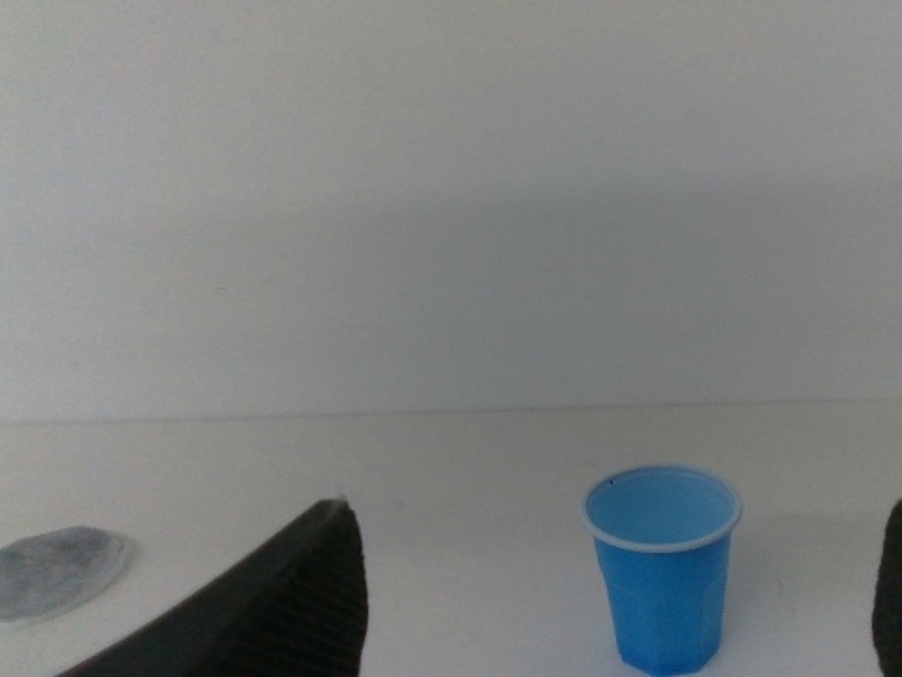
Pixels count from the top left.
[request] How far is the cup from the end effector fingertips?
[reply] 241 mm
